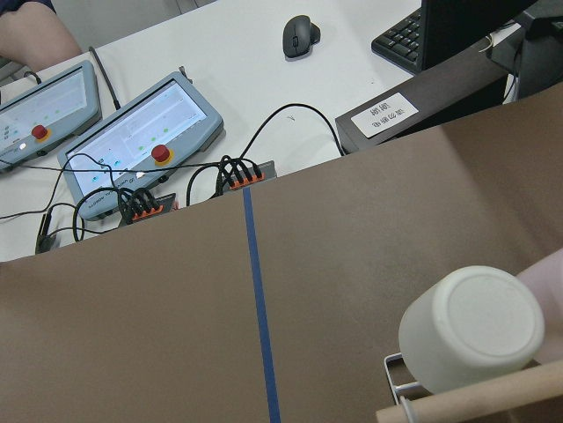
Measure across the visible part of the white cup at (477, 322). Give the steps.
True span ~ 9.2 cm
Opposite edges: (399, 345), (539, 305)
Apparent span = sqrt((539 - 399)**2 + (345 - 305)**2) = 146 px
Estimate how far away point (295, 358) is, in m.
0.392
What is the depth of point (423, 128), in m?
0.557
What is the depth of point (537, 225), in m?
0.394
